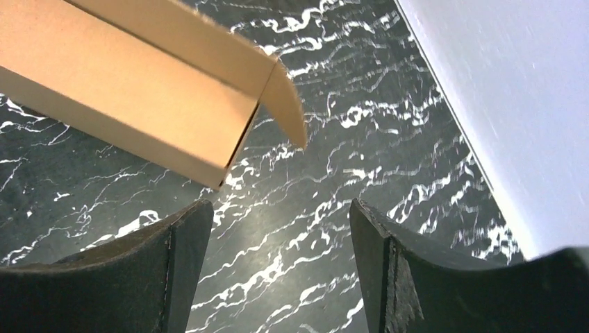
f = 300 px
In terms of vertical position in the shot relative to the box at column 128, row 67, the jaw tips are further down.
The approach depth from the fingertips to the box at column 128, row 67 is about 11.1cm.
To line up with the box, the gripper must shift left.
